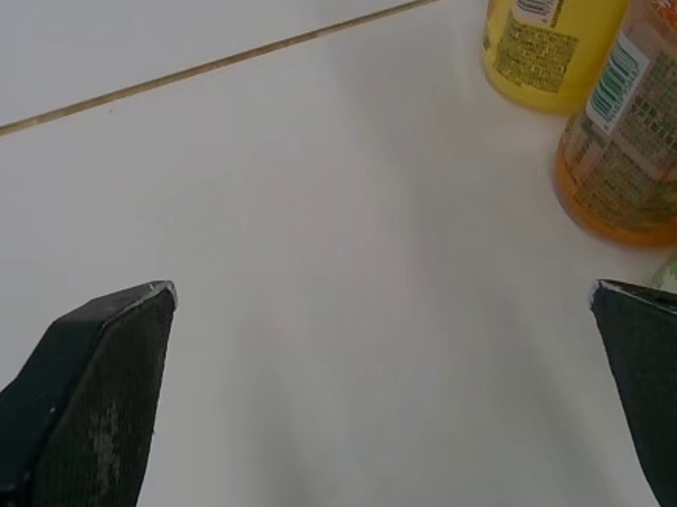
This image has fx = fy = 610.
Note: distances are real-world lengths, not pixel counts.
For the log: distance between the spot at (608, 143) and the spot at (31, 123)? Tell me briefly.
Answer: Approximately 244 mm.
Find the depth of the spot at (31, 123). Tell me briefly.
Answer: Close to 277 mm.
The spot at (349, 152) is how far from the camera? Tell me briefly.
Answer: Estimated at 259 mm.
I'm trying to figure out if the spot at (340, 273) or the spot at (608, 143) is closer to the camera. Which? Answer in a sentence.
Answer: That's the spot at (608, 143).
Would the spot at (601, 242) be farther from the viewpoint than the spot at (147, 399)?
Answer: yes
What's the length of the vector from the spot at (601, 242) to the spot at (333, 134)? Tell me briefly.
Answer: ~117 mm
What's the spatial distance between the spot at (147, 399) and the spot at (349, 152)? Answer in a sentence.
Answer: I get 187 mm.
